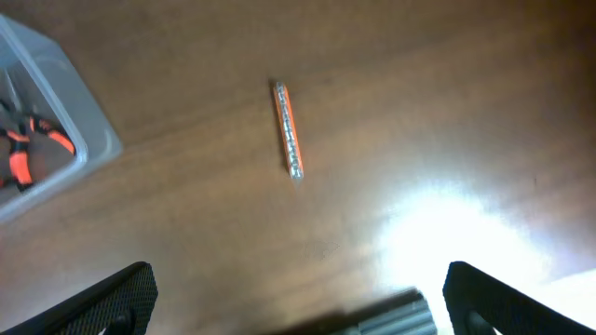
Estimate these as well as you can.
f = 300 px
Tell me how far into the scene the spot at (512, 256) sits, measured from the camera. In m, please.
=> I'd say 0.428 meters.
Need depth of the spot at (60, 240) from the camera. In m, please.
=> Around 0.410 meters.
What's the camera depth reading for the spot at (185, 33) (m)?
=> Roughly 0.383 meters from the viewpoint.
